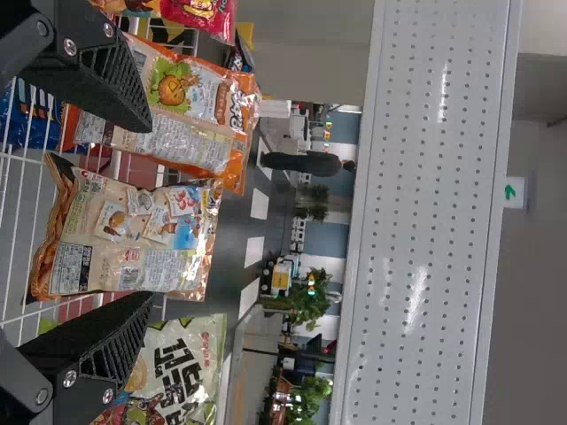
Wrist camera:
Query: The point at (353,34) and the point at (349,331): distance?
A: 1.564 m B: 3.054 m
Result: A
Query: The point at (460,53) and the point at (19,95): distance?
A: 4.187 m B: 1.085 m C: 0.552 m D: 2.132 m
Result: C
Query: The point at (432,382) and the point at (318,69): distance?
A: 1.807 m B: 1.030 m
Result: A
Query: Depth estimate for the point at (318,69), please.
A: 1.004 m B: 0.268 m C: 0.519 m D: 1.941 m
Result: D
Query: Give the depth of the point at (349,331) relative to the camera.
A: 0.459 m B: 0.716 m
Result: A
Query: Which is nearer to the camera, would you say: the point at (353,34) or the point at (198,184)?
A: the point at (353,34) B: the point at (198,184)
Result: B
